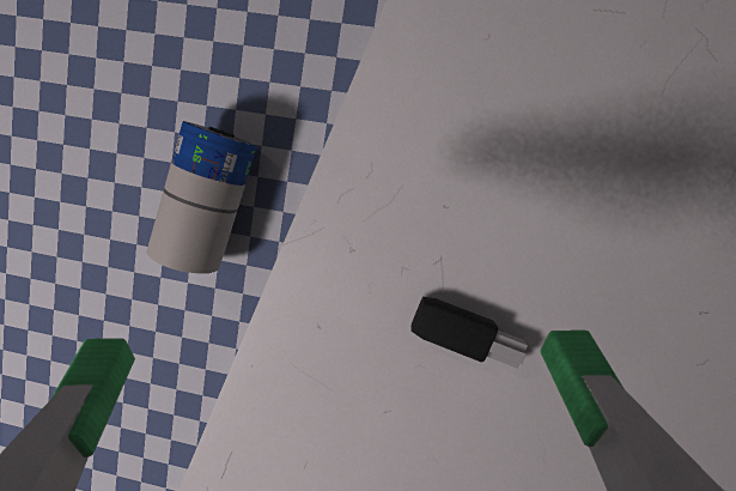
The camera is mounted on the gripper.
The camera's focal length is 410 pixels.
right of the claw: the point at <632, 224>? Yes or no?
Yes
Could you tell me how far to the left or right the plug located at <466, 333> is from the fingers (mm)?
57 mm right, roughly.
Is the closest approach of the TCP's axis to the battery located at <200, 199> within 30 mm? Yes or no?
No
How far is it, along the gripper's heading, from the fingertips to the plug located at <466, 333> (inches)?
Still 2.1 in.
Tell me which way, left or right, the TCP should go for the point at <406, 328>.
From what I can see, right.
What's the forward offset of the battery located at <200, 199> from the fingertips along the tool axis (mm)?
Around 84 mm forward.
